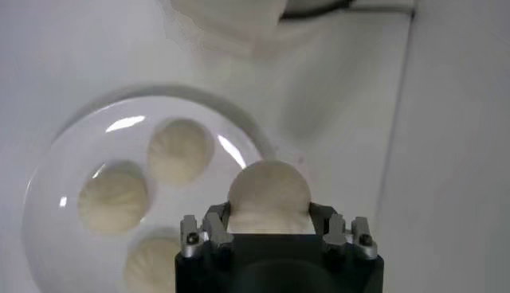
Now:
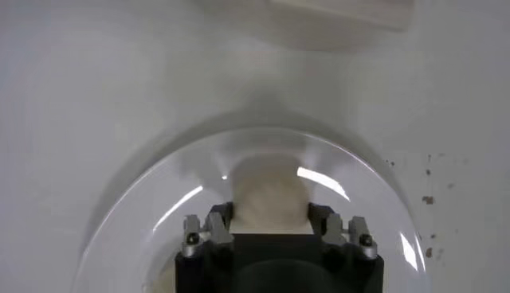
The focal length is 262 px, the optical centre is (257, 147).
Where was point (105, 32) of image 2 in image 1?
[92, 10]
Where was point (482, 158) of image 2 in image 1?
[344, 156]
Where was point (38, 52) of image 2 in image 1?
[42, 13]
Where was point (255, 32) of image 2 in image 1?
[198, 33]
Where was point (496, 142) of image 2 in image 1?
[356, 147]
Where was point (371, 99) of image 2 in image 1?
[272, 97]
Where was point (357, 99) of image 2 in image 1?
[261, 95]
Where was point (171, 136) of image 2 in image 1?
[123, 91]
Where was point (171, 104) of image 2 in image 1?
[128, 69]
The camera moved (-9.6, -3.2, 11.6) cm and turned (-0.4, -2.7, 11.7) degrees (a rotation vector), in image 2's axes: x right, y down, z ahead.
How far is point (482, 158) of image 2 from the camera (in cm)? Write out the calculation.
In image 1: (344, 156)
Lens distortion: small
With the camera's turn undone = (344, 156) rotated by (0.4, 2.7, -11.7) degrees = (358, 135)
Disparity in x = 358 − 482 = -124 px
Pixels from centre = 358 − 257 = 101 px
Depth = (focal length × move right − pixels from centre × move ahead) ÷ disparity = (262 × (-9.6) − 101 × 11.6) ÷ (-124) = (-2515.2 − 1171.6) ÷ (-124) = -3686.8 ÷ (-124) = 29.7 cm
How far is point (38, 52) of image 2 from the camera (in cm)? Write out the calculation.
In image 1: (42, 13)
Lens distortion: small
With the camera's turn undone = (42, 13) rotated by (0.4, 2.7, -11.7) degrees = (40, 59)
Disparity in y = 59 − 52 = 7 px, too small to triangulate
Estimated depth ≈ 23.0 cm
